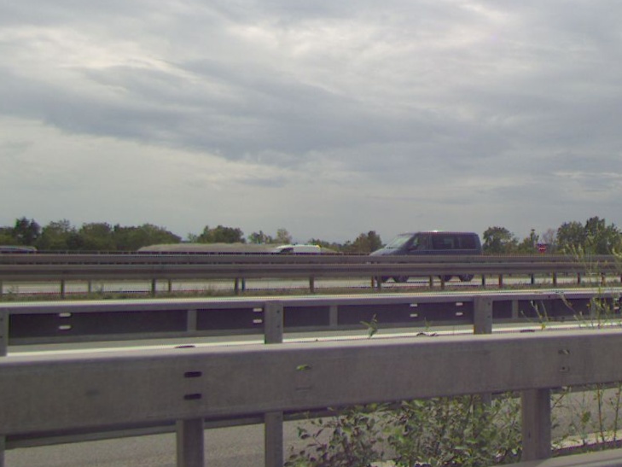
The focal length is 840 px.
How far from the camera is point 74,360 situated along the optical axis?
9496 mm

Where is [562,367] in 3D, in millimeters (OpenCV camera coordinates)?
(900, 461, 2905)

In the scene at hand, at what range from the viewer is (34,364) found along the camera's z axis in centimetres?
932

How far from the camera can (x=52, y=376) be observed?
8630 mm

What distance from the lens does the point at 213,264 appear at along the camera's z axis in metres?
20.9

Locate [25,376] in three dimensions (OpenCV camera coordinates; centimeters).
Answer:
(-269, 132, 852)

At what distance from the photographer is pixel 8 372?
8885 millimetres

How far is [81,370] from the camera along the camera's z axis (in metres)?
8.95

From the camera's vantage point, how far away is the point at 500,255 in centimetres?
2759

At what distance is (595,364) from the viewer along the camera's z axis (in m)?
2.98

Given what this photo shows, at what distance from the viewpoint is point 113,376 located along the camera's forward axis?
8461 mm

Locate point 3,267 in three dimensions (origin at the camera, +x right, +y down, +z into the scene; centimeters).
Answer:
(-652, 71, 1929)

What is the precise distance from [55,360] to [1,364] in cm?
51
